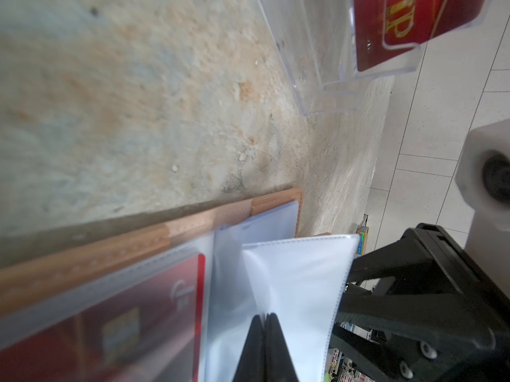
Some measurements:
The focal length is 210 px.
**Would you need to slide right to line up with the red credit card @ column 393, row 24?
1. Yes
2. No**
1

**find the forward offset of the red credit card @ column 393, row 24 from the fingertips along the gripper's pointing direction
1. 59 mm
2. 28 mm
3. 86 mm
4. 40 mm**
1

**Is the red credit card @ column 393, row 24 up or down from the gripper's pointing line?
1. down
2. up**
2

